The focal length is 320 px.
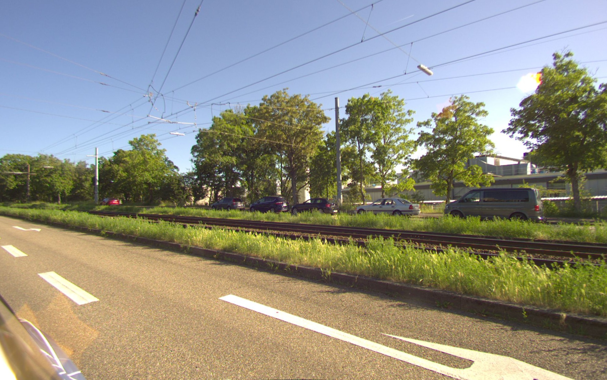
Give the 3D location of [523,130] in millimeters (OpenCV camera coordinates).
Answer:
(15441, -3907, 21660)

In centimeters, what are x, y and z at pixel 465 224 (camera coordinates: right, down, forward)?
(599, 126, 1135)

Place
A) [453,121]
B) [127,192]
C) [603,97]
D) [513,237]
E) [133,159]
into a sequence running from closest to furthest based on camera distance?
[513,237]
[603,97]
[453,121]
[133,159]
[127,192]

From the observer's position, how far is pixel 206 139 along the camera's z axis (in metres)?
39.2

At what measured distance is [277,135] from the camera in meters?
39.4

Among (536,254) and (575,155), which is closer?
(536,254)

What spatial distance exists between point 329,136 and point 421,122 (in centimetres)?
1120

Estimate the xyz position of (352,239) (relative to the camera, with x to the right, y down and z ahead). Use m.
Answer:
(1.62, 1.49, 9.56)

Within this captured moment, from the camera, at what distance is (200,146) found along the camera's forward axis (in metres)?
39.3

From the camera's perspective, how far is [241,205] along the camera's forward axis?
33347 millimetres

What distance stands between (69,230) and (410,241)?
1534 centimetres

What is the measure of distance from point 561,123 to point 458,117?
1294 centimetres

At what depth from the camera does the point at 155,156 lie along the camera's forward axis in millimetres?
59541

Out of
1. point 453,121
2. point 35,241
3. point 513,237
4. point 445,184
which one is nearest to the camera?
point 513,237

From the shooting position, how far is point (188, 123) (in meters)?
19.4

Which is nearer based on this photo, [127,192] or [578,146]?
[578,146]

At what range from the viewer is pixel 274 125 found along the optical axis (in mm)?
31317

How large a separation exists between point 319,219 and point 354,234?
15.3 ft

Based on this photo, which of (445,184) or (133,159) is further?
(133,159)

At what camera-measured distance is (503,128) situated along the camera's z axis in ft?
74.1

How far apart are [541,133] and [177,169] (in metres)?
57.4

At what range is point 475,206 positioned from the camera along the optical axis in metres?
17.5

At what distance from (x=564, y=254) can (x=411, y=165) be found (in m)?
27.5
